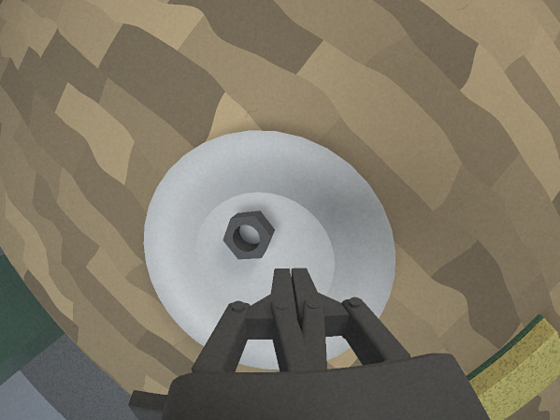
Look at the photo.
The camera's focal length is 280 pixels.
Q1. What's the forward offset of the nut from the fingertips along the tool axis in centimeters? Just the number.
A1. 5.0

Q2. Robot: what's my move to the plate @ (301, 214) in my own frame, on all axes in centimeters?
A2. right by 1.1, up by 1.0 and forward by 5.1

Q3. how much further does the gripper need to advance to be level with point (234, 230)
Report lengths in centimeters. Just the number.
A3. 4.5

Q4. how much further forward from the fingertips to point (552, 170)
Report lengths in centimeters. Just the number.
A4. 1.9

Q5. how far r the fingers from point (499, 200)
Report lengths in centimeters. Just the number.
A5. 14.7

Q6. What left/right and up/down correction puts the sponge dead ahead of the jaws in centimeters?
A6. right by 18.7 and down by 8.7

